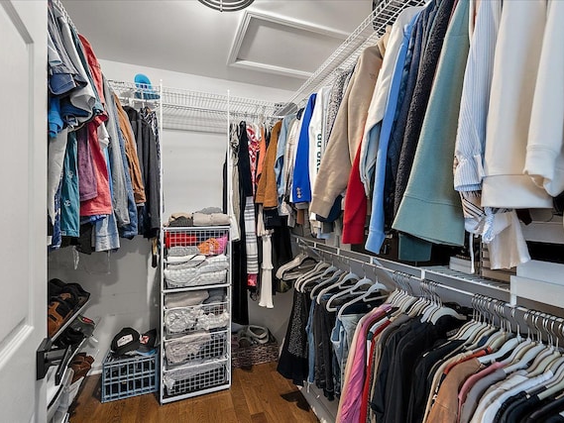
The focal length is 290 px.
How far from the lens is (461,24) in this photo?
64cm

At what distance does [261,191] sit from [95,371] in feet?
5.85

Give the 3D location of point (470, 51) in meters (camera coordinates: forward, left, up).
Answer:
(0.59, -0.39, 0.33)

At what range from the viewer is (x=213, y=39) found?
1798mm

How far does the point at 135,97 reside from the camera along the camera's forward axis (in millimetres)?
2029

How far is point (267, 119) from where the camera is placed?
2.28 m

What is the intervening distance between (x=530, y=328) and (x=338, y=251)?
86 cm

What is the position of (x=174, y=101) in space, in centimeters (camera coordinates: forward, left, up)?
(225, 85, 87)

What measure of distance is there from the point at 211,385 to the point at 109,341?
0.87 m

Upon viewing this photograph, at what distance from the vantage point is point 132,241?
2.14 meters

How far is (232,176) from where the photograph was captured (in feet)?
6.65

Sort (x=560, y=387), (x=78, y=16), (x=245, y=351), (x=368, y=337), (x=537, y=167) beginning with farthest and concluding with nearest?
(x=245, y=351), (x=78, y=16), (x=368, y=337), (x=560, y=387), (x=537, y=167)

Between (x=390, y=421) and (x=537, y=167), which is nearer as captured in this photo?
(x=537, y=167)

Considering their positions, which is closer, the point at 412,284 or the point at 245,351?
the point at 412,284

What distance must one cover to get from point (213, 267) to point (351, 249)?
88 centimetres

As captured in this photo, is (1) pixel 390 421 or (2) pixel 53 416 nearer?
(1) pixel 390 421

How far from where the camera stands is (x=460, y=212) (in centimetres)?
63

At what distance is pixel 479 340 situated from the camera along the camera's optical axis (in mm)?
881

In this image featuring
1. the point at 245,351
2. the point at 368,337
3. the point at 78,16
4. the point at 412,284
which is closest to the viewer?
the point at 368,337

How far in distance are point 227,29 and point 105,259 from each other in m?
1.75

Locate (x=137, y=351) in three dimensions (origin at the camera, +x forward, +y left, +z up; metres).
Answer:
(1.90, 0.97, -0.93)

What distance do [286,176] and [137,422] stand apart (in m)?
1.62

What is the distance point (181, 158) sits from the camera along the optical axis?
228cm
